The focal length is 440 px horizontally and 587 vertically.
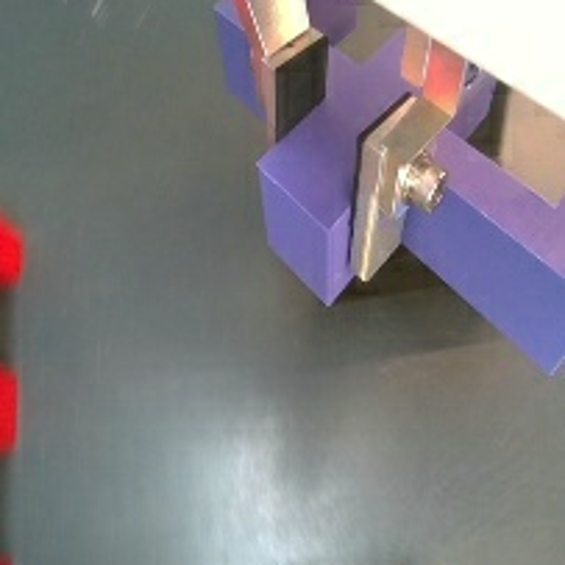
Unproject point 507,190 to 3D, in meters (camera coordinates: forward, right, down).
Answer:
(0.134, 0.071, -0.022)

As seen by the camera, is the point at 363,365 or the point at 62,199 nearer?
the point at 363,365

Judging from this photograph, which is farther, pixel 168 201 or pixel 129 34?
pixel 129 34

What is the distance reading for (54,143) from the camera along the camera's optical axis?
0.283 metres

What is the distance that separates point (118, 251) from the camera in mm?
266

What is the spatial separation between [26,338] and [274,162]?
0.187 metres

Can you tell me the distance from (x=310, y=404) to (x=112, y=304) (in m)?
0.123

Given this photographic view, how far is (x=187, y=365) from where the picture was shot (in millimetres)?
249

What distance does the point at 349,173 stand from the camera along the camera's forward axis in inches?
5.64

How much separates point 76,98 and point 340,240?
227 millimetres

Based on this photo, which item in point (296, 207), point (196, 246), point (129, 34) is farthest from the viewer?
point (129, 34)

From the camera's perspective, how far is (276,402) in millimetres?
244

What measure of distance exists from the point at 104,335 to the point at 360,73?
179 millimetres

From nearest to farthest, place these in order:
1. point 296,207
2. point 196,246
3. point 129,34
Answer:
point 296,207 < point 196,246 < point 129,34

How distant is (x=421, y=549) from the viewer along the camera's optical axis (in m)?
0.225

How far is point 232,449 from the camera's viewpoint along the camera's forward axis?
0.782 ft

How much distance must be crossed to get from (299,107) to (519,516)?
202 mm

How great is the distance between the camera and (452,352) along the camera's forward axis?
249 millimetres

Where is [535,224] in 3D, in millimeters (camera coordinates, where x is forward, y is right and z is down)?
(128, 77, -13)

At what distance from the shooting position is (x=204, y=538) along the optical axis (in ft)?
0.748

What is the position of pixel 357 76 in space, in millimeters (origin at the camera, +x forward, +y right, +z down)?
(164, 28, -58)

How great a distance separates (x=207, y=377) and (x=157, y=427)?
0.034m

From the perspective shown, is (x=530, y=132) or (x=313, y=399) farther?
(x=530, y=132)
